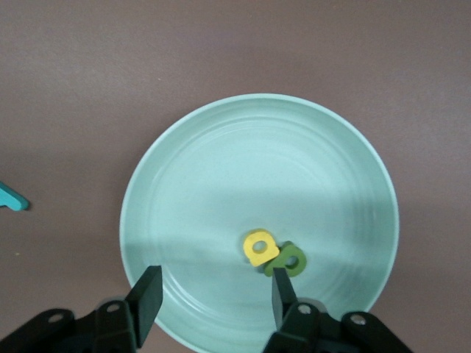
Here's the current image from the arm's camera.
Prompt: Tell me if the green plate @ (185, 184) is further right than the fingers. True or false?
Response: false

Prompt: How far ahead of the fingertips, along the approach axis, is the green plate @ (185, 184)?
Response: 5.6 cm along the approach axis.

